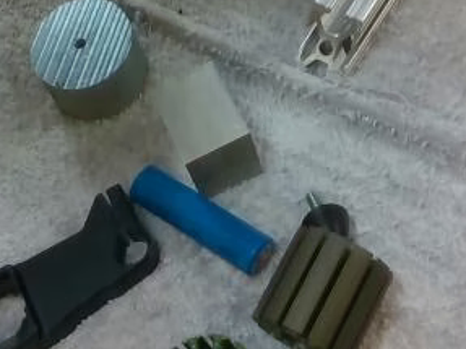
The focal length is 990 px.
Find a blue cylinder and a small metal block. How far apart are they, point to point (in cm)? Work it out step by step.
Blue cylinder: pixel (223, 232), depth ≈ 40.5 cm
Small metal block: pixel (205, 125), depth ≈ 40.3 cm
Gap in the image plane ≈ 4.5 cm
Depth gap = 40.5 − 40.3 = 0.2 cm
Total distance = √(gap in the image plane² + depth gap²) = √(4.5² + 0.2²) = 4.5 cm
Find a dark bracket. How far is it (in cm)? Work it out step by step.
Position in the image: (90, 268)
Edge pixels: (30, 258), (75, 326)
Size in pixels = √((75 − 30)² + (326 − 258)²) = 82 px
Actual size ≈ 3.5 cm
Distance = focal length × actual size / size in pixels = 990 × 3.5 / 82 = 42.3 cm
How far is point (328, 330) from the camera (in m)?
0.360
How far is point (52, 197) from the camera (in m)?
0.451
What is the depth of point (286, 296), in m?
0.371
